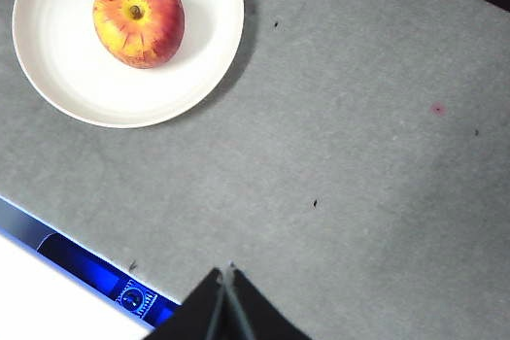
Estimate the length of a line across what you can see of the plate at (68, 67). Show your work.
Real size ≈ 19.2 cm
Edge pixels: (14, 45), (238, 45)
Size in pixels = 238 − 14 = 224 px
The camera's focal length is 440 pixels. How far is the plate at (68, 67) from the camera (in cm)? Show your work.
Distance = focal length × real size ÷ size in pixels = 440 × 19.2 ÷ 224 = 37.7 cm
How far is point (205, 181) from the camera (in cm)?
37.6
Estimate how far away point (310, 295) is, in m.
0.357
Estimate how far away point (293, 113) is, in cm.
38.1
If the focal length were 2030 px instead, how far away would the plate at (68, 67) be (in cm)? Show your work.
Distance = focal length × real size ÷ size in pixels = 2030 × 19.2 ÷ 224 = 174.0 cm
